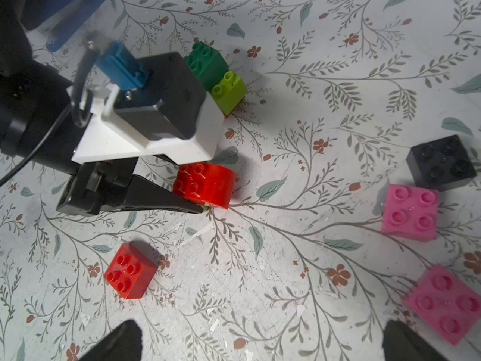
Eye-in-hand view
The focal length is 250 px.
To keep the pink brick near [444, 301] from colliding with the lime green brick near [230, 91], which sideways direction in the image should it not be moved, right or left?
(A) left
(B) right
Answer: A
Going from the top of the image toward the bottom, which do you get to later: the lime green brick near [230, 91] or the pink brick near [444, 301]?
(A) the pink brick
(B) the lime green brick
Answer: A
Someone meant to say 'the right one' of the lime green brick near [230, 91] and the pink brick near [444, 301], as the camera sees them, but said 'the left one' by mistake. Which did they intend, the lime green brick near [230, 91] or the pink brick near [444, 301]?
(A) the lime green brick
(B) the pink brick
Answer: B
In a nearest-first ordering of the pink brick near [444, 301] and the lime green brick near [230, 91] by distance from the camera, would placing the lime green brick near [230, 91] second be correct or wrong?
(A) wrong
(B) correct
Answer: B
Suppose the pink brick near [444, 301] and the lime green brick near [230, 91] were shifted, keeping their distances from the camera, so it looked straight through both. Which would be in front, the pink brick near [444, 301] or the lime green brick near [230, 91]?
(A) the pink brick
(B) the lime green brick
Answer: A
